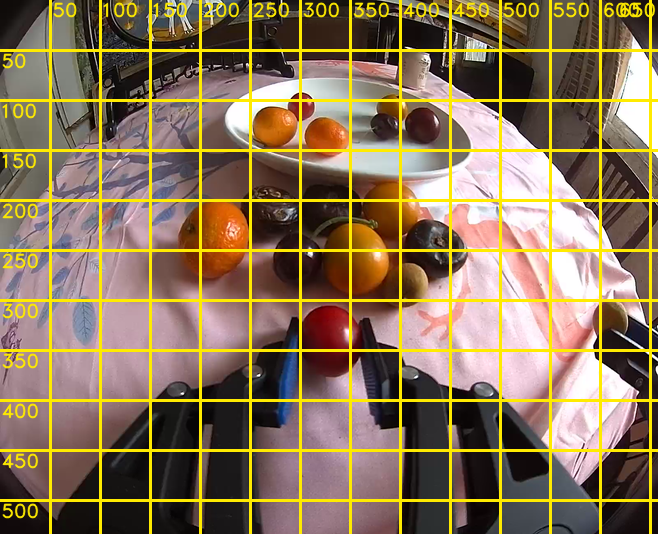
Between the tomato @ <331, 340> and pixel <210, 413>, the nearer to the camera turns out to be pixel <210, 413>.
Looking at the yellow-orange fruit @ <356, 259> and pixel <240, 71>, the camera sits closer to the yellow-orange fruit @ <356, 259>.
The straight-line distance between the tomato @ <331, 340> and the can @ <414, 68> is 51.8 cm.
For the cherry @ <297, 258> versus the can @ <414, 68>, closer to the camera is the cherry.
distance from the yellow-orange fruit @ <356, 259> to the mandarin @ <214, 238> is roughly 7.4 cm
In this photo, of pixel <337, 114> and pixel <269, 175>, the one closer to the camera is pixel <269, 175>.
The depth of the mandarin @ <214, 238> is 12.2 cm.
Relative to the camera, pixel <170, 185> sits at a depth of 19.0 cm.
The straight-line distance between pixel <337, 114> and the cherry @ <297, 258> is 22.8 cm.
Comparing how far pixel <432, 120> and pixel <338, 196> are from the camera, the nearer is pixel <338, 196>.
